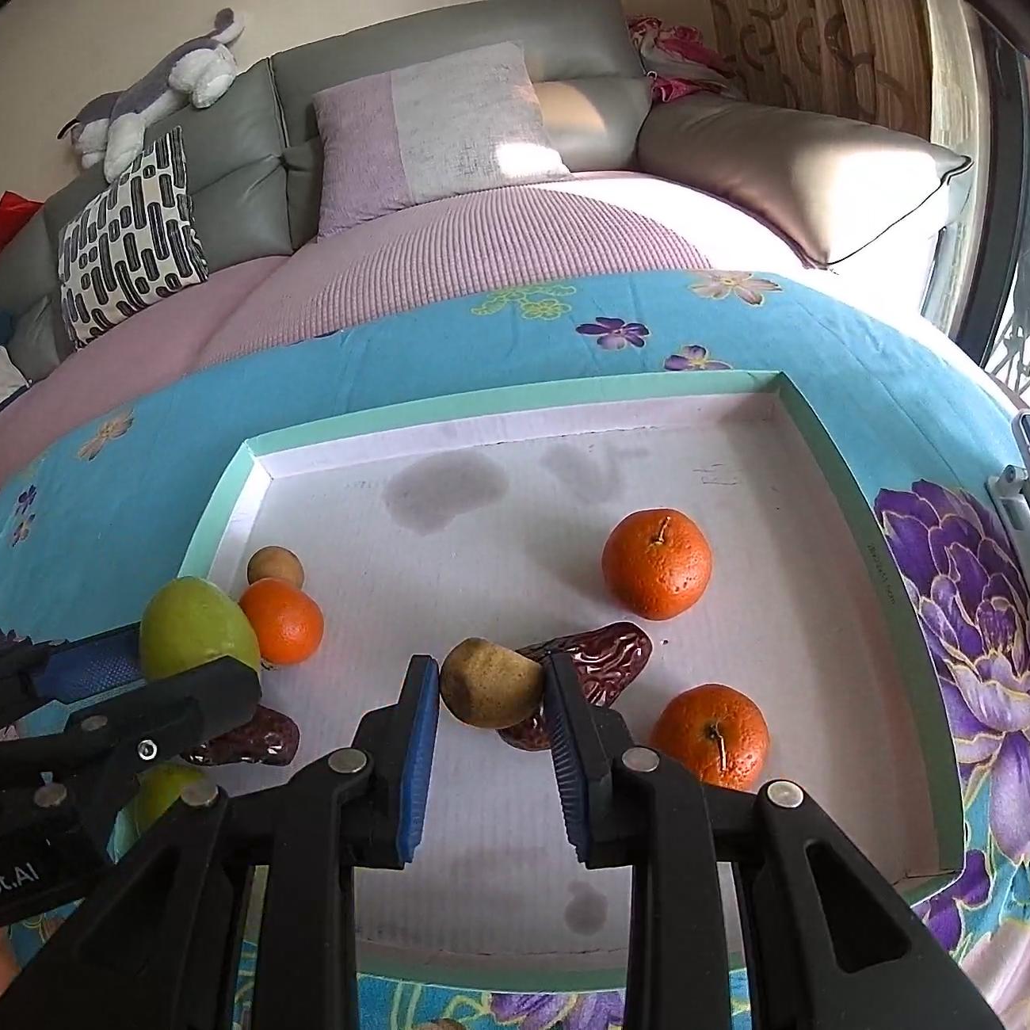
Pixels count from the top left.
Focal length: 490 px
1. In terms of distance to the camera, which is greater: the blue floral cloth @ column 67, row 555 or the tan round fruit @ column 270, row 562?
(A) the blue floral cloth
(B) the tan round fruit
A
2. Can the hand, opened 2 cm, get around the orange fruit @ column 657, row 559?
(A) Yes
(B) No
B
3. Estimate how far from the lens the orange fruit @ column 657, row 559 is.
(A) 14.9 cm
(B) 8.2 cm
A
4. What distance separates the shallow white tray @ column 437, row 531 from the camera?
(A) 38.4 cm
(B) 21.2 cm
B
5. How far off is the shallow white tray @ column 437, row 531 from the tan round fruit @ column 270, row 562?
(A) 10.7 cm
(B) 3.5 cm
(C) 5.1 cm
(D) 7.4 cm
D
